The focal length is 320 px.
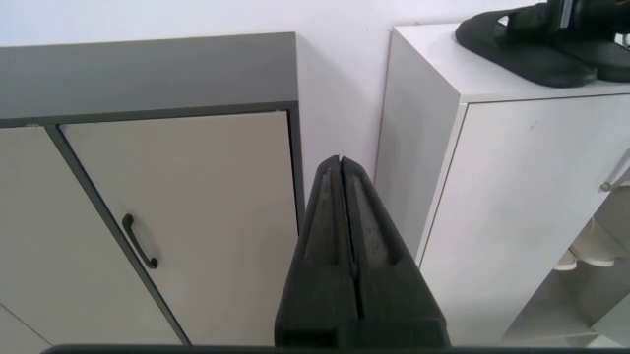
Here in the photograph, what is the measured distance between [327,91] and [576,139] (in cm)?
38.1

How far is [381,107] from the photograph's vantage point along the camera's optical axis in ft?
2.04

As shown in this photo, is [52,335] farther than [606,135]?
Yes

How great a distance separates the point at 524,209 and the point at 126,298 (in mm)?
614

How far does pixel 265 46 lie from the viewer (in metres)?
0.47

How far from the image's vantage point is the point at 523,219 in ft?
1.55

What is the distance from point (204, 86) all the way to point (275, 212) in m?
0.18

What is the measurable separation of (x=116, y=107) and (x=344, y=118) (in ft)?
1.31

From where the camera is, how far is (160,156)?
357 mm

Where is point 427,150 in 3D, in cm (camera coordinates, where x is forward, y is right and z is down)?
(43.1, 15.2, -4.1)

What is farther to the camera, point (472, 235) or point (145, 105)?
point (472, 235)

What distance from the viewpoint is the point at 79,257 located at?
1.448 feet

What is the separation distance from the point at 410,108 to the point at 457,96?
13.0 centimetres

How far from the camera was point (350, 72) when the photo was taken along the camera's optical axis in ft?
1.90

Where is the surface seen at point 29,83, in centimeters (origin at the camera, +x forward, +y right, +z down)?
(41.2, -36.6, -12.7)

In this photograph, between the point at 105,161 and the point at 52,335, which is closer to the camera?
the point at 105,161

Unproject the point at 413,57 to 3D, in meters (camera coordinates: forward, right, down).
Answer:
(0.449, 0.140, -0.174)

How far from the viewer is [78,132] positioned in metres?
0.34

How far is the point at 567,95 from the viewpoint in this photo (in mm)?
347

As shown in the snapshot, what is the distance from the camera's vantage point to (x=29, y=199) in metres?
0.38

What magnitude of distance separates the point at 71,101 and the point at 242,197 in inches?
8.76
